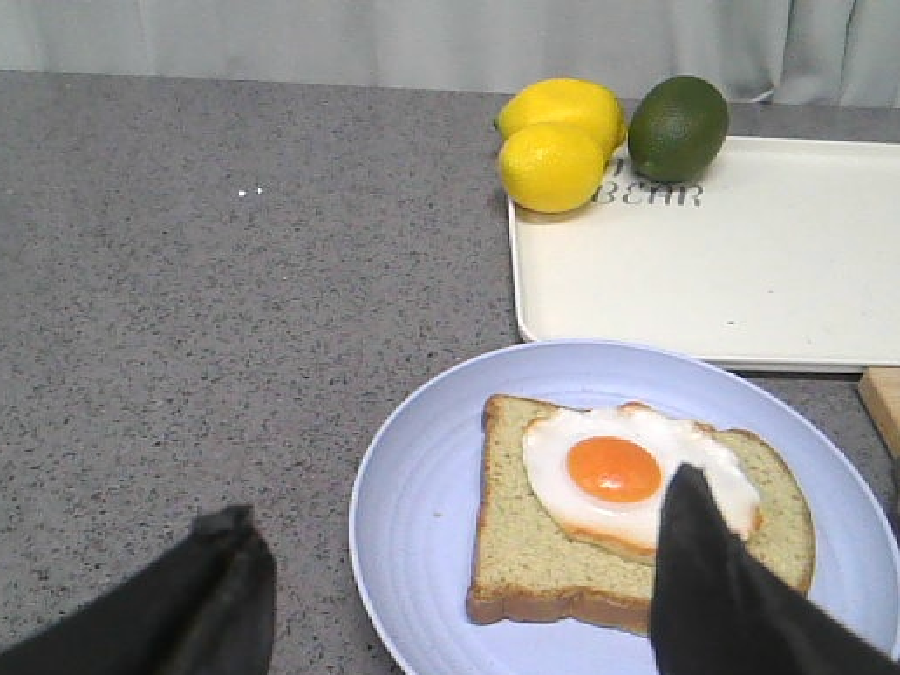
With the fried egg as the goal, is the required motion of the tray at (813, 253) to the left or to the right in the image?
left
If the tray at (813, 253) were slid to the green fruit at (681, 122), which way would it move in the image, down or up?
up
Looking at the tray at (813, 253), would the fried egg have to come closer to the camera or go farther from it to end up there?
farther
